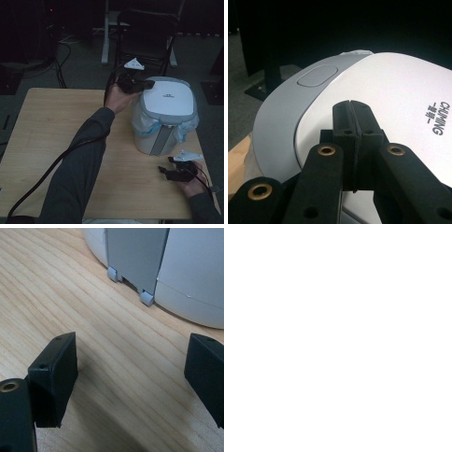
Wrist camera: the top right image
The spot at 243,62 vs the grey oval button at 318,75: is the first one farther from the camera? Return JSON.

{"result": true}

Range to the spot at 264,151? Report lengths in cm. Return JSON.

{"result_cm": 10.9}

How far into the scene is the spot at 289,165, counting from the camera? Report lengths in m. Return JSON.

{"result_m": 0.101}

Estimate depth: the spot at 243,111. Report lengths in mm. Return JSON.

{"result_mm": 1326}

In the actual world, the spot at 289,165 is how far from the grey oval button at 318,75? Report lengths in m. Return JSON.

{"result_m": 0.086}

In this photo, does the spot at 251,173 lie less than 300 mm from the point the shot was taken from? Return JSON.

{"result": true}

